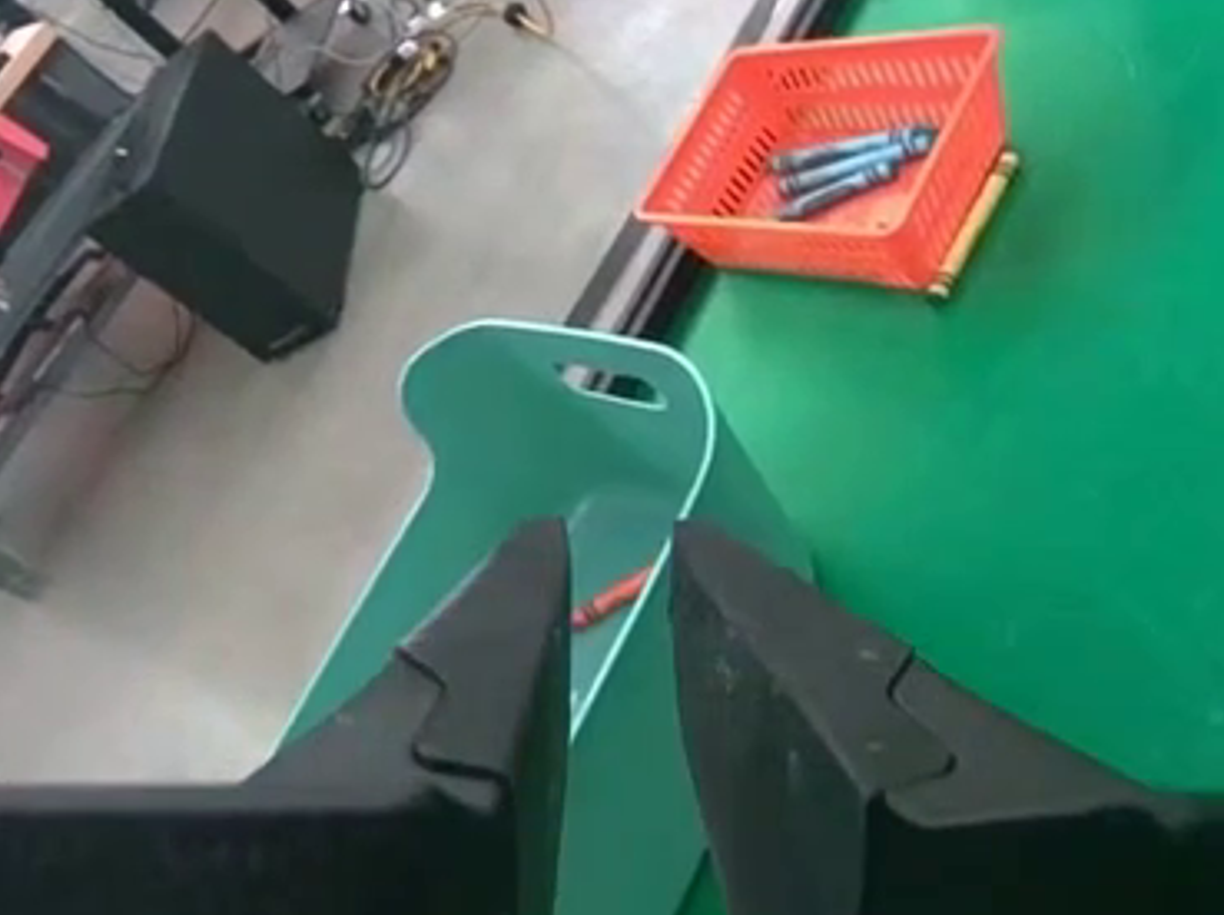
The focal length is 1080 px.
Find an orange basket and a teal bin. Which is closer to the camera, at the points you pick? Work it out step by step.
Orange basket: pixel (797, 97), depth ≈ 55.6 cm
Teal bin: pixel (555, 449), depth ≈ 49.4 cm
Comparison: 49.4 < 55.6
Answer: teal bin
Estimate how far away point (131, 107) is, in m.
2.666
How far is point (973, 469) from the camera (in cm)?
41.3
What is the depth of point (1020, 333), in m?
0.431
